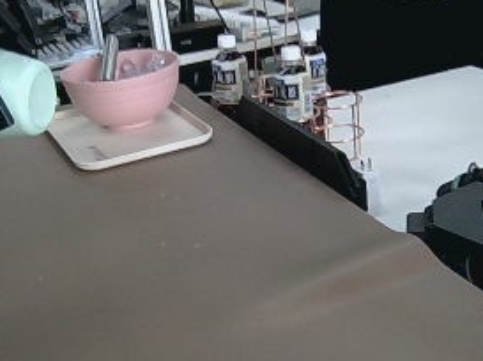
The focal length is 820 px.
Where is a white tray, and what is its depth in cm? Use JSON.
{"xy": [94, 147], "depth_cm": 127.8}
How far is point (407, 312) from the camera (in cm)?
76.4
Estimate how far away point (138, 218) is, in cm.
102.7
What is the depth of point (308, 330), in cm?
75.4
